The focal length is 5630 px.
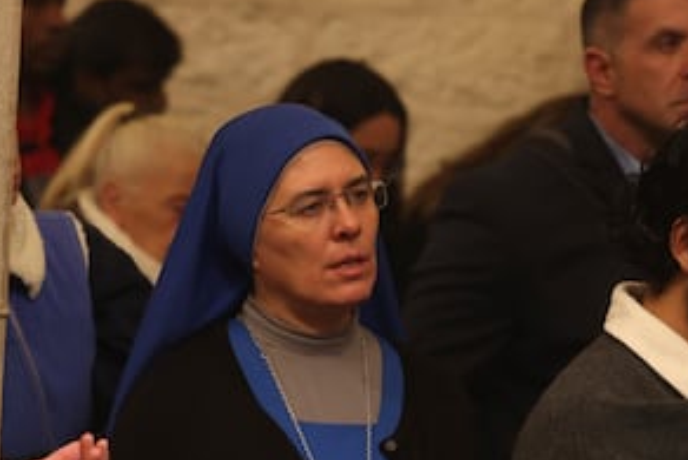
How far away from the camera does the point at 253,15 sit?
16737 millimetres

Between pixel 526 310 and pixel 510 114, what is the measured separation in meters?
5.54

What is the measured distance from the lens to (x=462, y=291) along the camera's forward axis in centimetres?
1154

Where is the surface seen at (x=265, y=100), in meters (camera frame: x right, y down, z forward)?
(-0.23, -0.39, 16.75)

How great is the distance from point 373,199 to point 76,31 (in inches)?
192

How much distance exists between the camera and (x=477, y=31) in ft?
55.8

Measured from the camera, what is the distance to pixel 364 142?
13.8 m

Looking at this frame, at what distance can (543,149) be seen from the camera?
472 inches

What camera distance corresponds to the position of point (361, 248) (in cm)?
993

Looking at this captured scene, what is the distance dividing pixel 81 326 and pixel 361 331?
1.14 m

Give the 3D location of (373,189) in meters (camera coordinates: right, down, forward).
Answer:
(0.05, -0.07, 10.23)

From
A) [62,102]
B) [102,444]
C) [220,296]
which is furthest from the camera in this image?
[62,102]

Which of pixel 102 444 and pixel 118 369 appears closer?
pixel 102 444

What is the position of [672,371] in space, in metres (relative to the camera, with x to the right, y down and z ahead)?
(0.53, 0.23, 9.17)

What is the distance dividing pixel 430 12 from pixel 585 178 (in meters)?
5.04

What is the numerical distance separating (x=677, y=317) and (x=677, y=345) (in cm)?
12

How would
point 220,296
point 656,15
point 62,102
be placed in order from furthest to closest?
point 62,102
point 656,15
point 220,296

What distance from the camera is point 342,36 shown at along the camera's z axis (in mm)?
16782

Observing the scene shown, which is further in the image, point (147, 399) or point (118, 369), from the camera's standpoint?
point (118, 369)

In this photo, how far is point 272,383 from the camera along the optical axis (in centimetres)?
981

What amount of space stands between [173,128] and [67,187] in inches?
11.9

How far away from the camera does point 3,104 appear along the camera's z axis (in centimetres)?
1021
